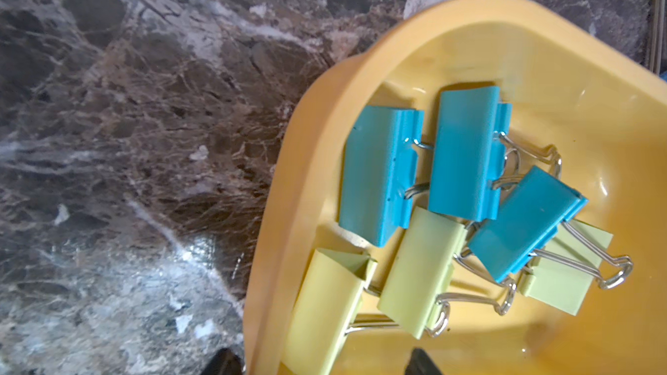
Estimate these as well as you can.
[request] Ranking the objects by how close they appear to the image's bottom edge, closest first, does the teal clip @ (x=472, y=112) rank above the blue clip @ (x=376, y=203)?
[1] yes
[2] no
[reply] 2
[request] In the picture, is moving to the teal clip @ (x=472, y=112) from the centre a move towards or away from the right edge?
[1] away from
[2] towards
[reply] 2
